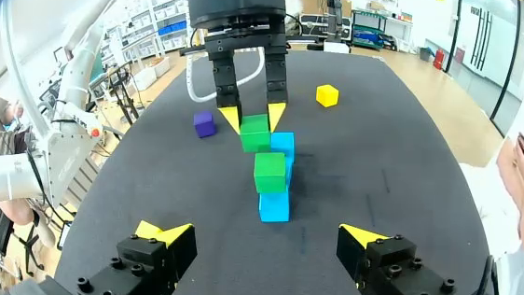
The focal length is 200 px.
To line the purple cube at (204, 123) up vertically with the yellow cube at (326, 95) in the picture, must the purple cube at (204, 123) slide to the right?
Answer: yes
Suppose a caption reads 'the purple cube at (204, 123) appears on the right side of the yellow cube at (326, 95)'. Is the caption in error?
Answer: yes
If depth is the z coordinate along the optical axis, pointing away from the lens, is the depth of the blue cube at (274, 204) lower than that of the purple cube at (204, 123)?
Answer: yes
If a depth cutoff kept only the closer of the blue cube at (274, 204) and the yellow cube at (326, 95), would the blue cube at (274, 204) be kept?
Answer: yes
